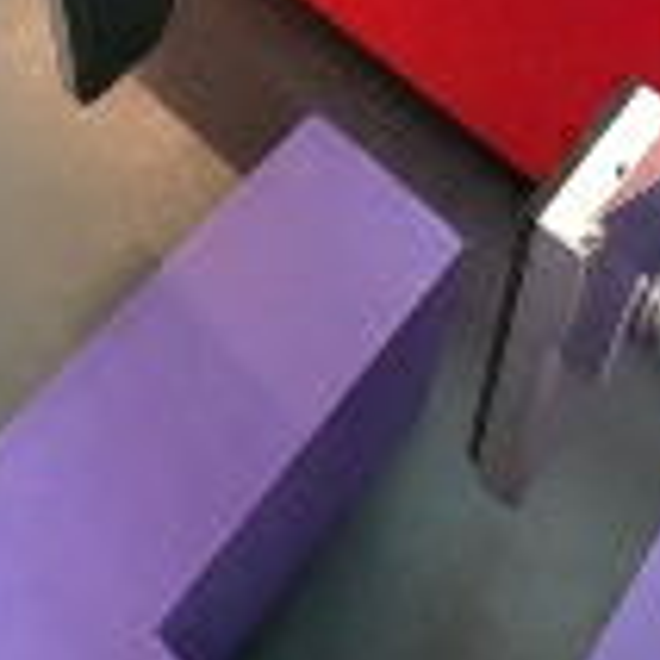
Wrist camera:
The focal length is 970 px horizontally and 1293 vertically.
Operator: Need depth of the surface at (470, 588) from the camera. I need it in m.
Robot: 0.154 metres
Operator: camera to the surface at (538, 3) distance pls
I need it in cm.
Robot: 17.3 centimetres
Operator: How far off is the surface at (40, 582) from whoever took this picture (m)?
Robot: 0.115 metres
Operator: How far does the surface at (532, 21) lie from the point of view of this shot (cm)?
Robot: 17.5 centimetres
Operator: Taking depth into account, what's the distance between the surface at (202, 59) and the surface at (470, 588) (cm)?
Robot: 10.1 centimetres
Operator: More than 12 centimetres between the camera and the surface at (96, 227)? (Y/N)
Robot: Y
